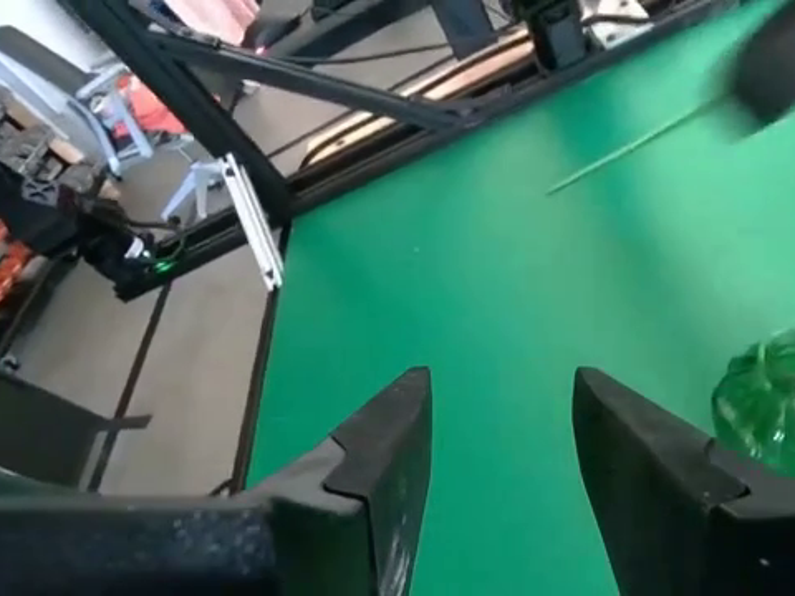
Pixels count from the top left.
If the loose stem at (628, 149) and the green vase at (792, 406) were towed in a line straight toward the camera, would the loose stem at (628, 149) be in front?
No
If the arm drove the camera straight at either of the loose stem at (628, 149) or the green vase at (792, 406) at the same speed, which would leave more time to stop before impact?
The loose stem
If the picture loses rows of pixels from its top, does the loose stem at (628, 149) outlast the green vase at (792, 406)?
No
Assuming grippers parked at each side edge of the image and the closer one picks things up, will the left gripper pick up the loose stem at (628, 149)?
No
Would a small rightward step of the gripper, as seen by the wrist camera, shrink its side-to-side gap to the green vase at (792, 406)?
Yes
